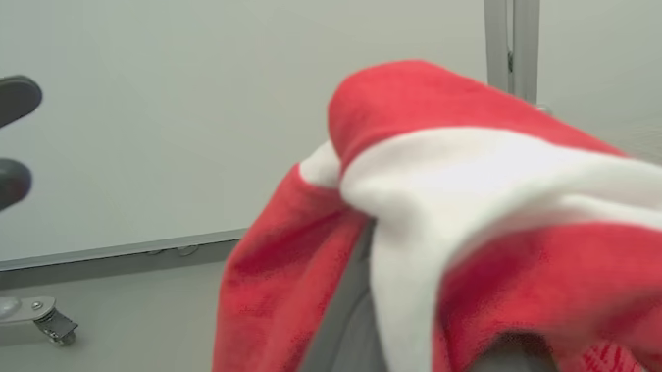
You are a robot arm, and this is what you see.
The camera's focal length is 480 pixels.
<question>What's the range from the camera to the surface at 17,335? A rough figure will do. Write numbers in words.</question>
<answer>eighty-nine centimetres</answer>
<question>need distance the surface at 86,53 to the surface at 328,232
A rough figure will do. Write numbers in words.</question>
<answer>seventy-two centimetres</answer>
<question>Now find how far the surface at 436,280 is from the surface at 17,335. A rough figure will do. Write numbers in words.</question>
<answer>one hundred centimetres</answer>
<question>Depth to the surface at 328,232, please. A rough figure will do. Write numbers in words.</question>
<answer>eleven centimetres</answer>
<question>So is the surface at 436,280 further from the camera than 11 centimetres, would you say?</question>
<answer>no</answer>
<question>what is distance of the surface at 603,39 to the camera
A rough figure will do. Write numbers in words.</question>
<answer>sixty-three centimetres</answer>
